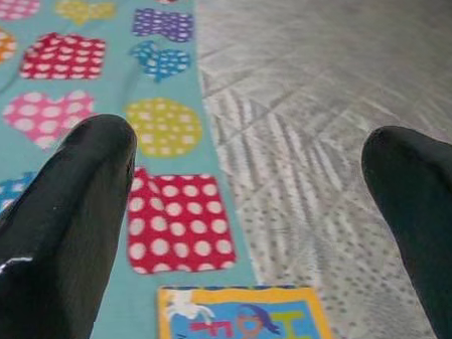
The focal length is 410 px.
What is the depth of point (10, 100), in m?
0.609
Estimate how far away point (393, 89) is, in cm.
93.6
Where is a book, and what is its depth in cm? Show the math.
Position in the image: (248, 321)
Endpoints: (158, 320), (326, 320)
Span in the image = 326 - 158 = 168 px
Actual span: about 18.6 cm
Depth = focal length * actual span / span in the image = 410 * 18.6 / 168 = 45.4 cm
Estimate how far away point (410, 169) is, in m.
0.085
